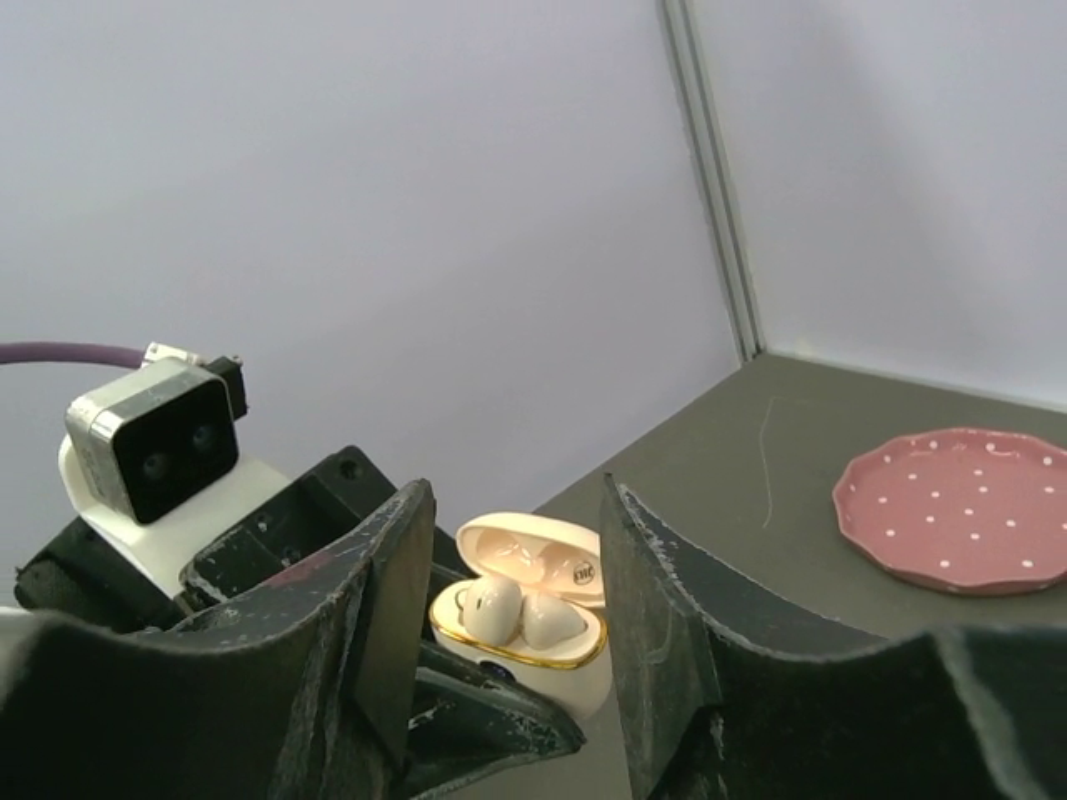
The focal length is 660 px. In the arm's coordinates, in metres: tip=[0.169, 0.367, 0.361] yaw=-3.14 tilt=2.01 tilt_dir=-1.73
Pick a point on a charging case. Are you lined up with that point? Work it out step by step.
Charging case: pixel (546, 554)
Spot straight below the gripper: (581, 657)
Offset right in the image: about -0.004 m
Offset up in the image: about 0.027 m
Image right, in the arm's axes = (cos(yaw), sin(yaw)) = (cos(-3.14), sin(-3.14)) = (-1.000, -0.002)
Image up, in the arm's axes = (-sin(yaw), cos(yaw)) = (0.002, -1.000)
Move = offset right * image right + offset up * image up = -0.004 * (-1.000, -0.002) + 0.027 * (0.002, -1.000) = (0.004, -0.027) m
Target = tip + move = (0.169, 0.367) + (0.004, -0.027) = (0.173, 0.340) m
Distance to move = sqrt(0.004^2 + (-0.027)^2) = 0.027 m
Lined up (within 0.02 m)? 0.027 >= 0.02, so no
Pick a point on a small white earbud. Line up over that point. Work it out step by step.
Small white earbud: pixel (551, 620)
Spot straight below the gripper: (581, 657)
Offset right in the image: about -0.006 m
Offset up in the image: about 0.007 m
Image right, in the arm's axes = (cos(yaw), sin(yaw)) = (cos(-3.14), sin(-3.14)) = (-1.000, -0.002)
Image up, in the arm's axes = (-sin(yaw), cos(yaw)) = (0.002, -1.000)
Move = offset right * image right + offset up * image up = -0.006 * (-1.000, -0.002) + 0.007 * (0.002, -1.000) = (0.006, -0.007) m
Target = tip + move = (0.169, 0.367) + (0.006, -0.007) = (0.175, 0.360) m
Distance to move = sqrt(0.006^2 + (-0.007)^2) = 0.009 m
Already lined up (within 0.02 m)? 0.009 < 0.02, so yes
